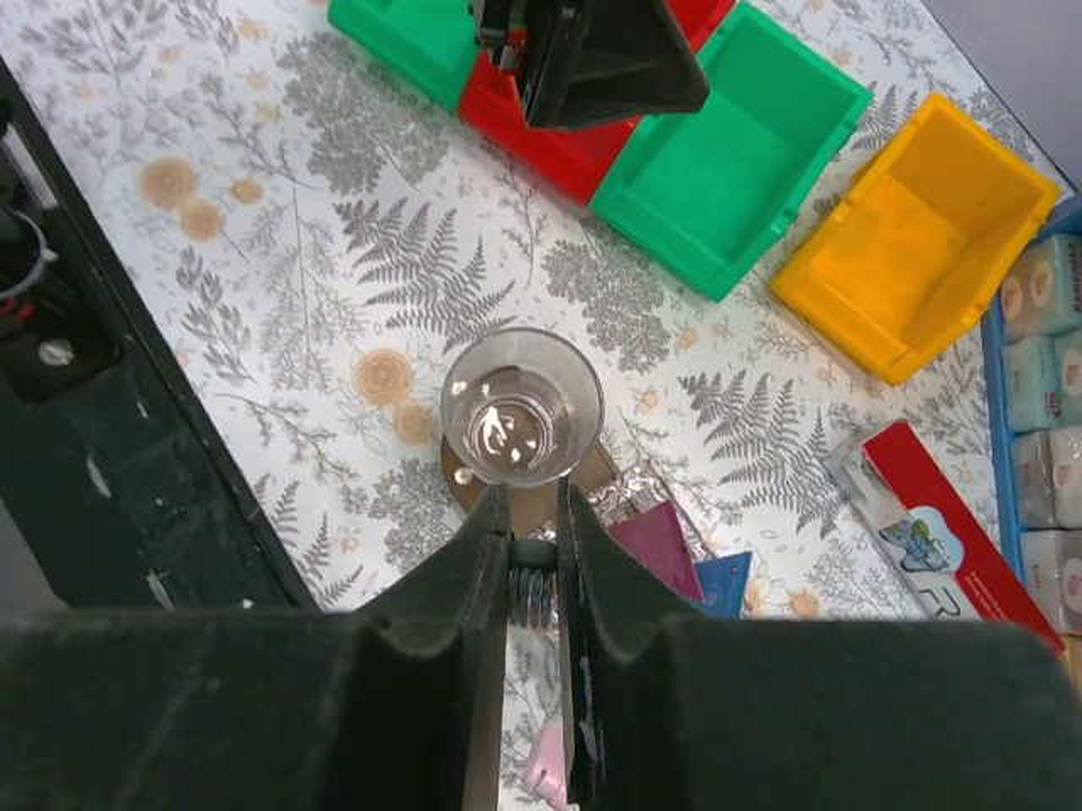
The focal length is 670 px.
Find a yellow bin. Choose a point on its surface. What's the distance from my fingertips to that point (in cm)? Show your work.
Where the fingertips would meet: pixel (535, 498), depth ~ 14.9 cm
Yellow bin: pixel (903, 269), depth ~ 53.3 cm
Forward = object depth - fingertip depth = 53.3 - 14.9 = 38.4 cm
Right of the fingertips ~ 29.4 cm
Down from the fingertips ~ -13.5 cm
Straight-line distance = sqrt(forward**2 + right**2 + down**2) = sqrt(38.4**2 + 29.4**2 + (-13.5)**2) = 50.2 cm
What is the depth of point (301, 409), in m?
0.457
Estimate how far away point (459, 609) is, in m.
0.080
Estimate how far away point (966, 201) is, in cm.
52.1
